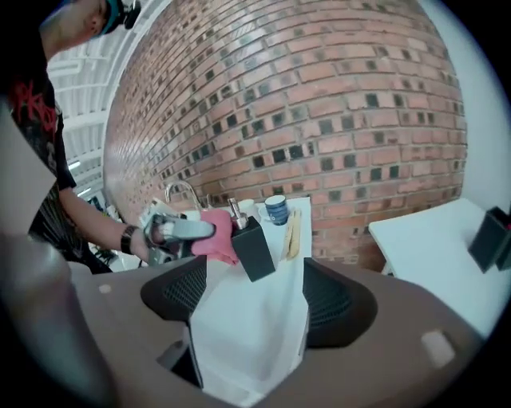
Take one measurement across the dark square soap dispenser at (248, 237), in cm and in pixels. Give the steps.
Real size ≈ 5.9 cm
Edges: (232, 243), (263, 233)
Size in the image = sqrt((263 - 232)^2 + (243 - 233)^2) = 33 px
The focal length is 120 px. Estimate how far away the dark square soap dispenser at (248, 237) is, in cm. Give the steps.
Distance from the camera = focal length * real size / size in the image = 120 * 5.9 / 33 = 21.5 cm
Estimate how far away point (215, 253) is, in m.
0.20
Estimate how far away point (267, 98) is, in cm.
33.9
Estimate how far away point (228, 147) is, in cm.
47.2
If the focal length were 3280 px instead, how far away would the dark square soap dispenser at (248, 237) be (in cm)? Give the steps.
Distance from the camera = focal length * real size / size in the image = 3280 * 5.9 / 33 = 586.4 cm
